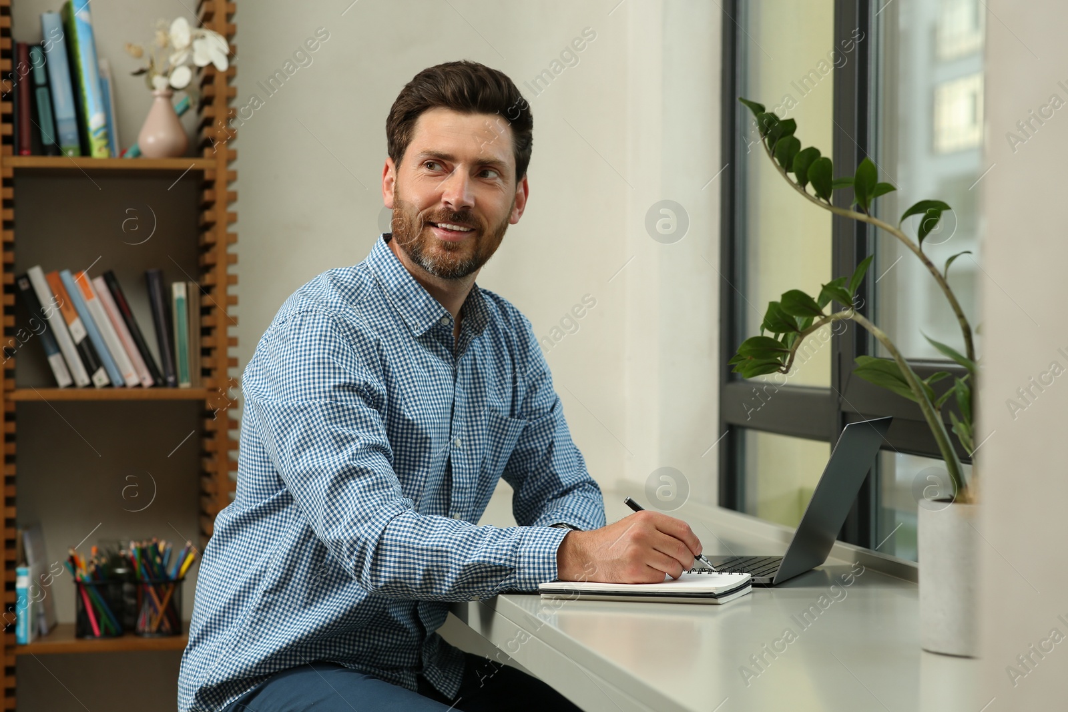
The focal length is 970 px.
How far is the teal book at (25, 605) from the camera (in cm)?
200.4
